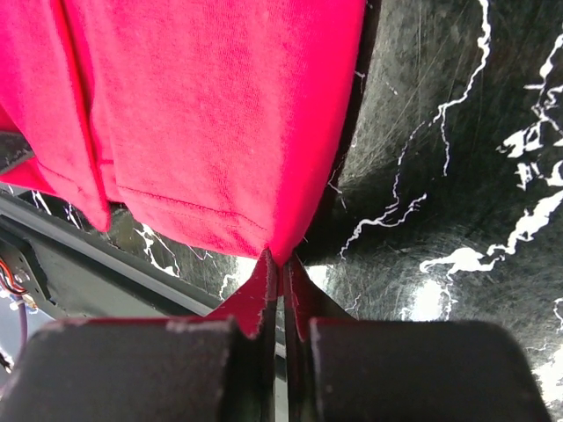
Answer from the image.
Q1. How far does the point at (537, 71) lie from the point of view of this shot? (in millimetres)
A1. 81mm

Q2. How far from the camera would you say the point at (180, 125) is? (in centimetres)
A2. 13.6cm

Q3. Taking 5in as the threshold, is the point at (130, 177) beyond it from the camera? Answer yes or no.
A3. yes

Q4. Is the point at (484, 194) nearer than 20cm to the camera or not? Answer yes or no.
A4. yes

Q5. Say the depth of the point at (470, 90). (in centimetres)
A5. 8.9cm

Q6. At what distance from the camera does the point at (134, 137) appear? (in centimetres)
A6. 15.1cm

